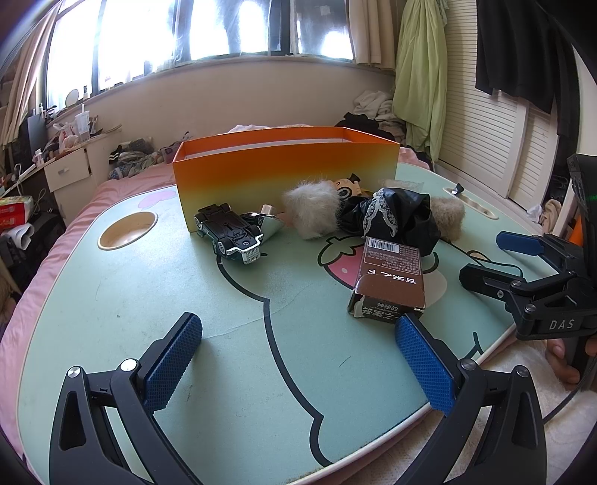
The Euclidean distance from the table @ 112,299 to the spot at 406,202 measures 0.220 meters.
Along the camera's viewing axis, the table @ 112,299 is 0.124 meters out.
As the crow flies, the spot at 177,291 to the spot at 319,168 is 0.161 meters.
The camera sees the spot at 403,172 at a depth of 0.356 meters.
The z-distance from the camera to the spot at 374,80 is 1.157 meters.
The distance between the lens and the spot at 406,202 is 0.141 meters.
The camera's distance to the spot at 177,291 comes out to 0.135 meters.
